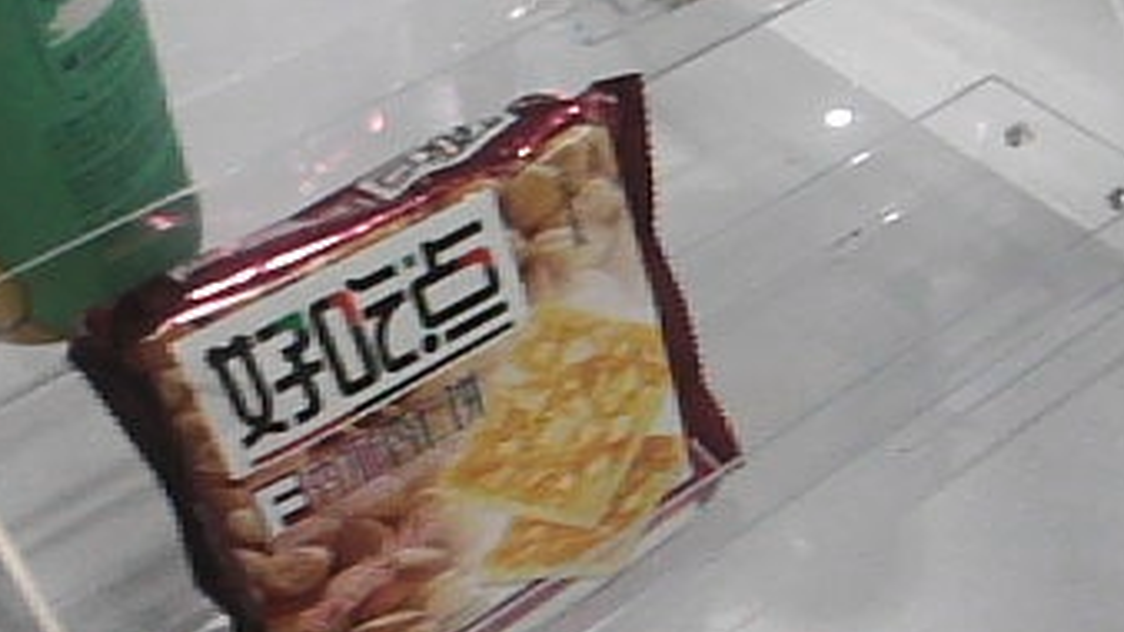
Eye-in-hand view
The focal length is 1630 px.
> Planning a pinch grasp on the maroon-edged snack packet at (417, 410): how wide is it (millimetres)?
138 mm
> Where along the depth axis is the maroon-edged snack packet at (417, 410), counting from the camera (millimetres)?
376 mm
